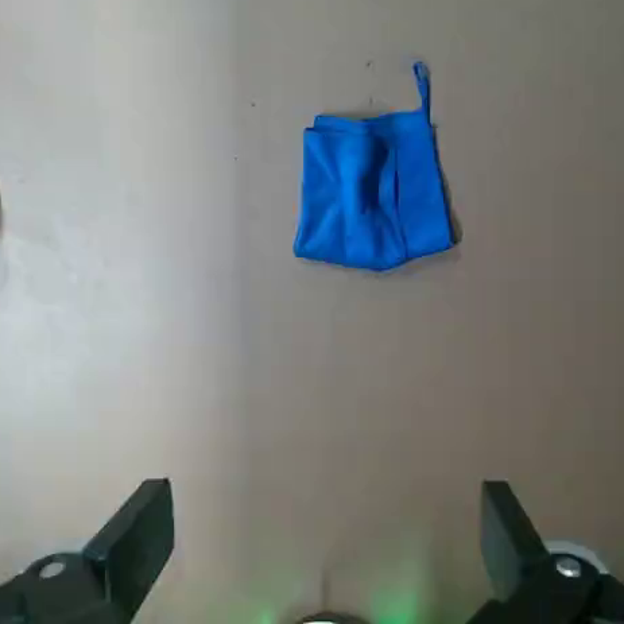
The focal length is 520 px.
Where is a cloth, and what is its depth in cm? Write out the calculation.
Location: (373, 206)
Edges: (304, 180), (437, 160)
Size in the image = sqrt((437 - 304)^2 + (180 - 160)^2) = 134 px
Physical size: about 13.7 cm
Distance from the camera = focal length * physical size / size in the image = 520 * 13.7 / 134 = 53.2 cm
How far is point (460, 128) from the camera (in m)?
0.526
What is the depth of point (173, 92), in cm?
51.7
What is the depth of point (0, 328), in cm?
57.8
